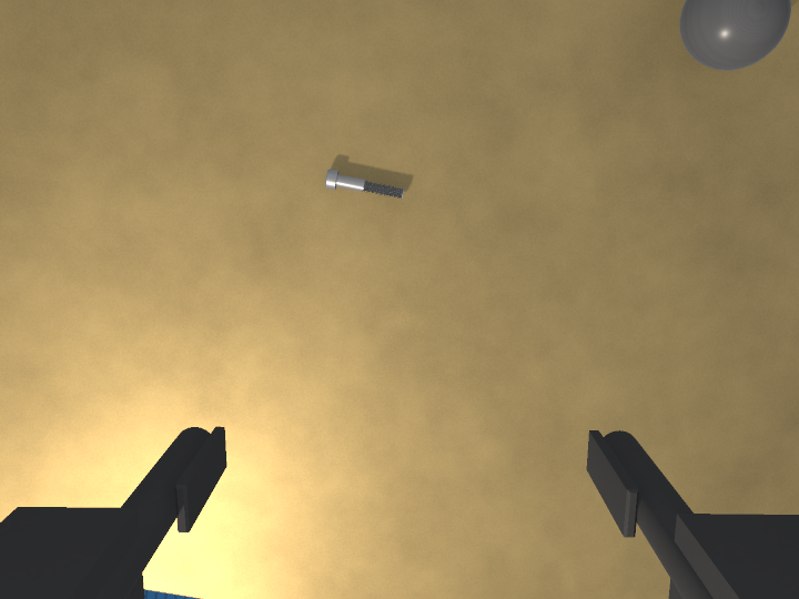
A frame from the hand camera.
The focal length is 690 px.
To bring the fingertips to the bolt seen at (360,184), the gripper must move 2.2 centimetres left, 4.4 centimetres up and 19.4 centimetres forward.
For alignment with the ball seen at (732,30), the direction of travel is right.
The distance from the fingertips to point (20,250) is 27.7 centimetres.
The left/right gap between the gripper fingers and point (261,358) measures 7.4 centimetres left.
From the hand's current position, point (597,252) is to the right.
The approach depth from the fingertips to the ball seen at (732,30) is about 16.4 centimetres.
